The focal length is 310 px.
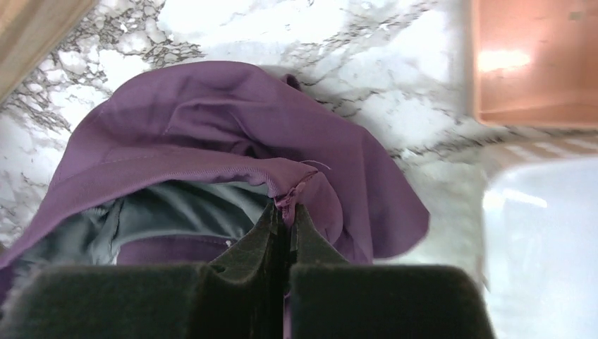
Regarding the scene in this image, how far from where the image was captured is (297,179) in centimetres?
15.4

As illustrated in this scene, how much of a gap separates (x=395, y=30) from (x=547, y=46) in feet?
0.298

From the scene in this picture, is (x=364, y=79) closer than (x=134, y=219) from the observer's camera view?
No

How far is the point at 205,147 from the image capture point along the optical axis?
21.8 cm

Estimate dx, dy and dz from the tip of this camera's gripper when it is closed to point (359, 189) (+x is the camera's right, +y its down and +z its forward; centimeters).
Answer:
(4.5, -0.7, 5.6)

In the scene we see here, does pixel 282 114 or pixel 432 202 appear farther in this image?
pixel 432 202

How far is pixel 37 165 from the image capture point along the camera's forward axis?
1.283ft

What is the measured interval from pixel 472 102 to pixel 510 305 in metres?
0.161

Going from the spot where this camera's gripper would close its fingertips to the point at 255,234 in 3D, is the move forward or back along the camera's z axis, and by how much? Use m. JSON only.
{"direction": "back", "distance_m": 0.049}

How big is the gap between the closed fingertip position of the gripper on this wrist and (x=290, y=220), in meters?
0.032

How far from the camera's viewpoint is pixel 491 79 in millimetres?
196

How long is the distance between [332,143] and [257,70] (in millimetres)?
70

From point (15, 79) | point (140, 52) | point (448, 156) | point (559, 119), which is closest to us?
point (559, 119)

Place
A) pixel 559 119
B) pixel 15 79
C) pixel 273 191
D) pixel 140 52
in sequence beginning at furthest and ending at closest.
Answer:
pixel 15 79, pixel 140 52, pixel 559 119, pixel 273 191

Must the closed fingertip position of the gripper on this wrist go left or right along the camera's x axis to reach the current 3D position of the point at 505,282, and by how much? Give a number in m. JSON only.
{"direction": "right", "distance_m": 0.106}

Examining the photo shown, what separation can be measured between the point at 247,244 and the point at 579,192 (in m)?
0.226

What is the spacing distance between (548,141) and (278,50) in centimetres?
20.0

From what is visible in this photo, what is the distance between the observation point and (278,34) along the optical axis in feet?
0.782

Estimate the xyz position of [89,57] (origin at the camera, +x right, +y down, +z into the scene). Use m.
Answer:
(-0.217, -0.117, 0.310)

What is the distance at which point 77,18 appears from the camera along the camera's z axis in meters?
0.295

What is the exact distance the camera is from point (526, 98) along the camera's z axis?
19.2 cm

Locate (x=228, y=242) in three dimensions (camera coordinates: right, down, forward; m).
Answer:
(-0.045, 0.044, 0.191)

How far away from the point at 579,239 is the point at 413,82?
156 millimetres

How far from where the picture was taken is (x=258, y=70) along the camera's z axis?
207 millimetres

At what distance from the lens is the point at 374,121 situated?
232 millimetres

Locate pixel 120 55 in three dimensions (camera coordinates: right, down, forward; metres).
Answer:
(-0.176, -0.113, 0.296)
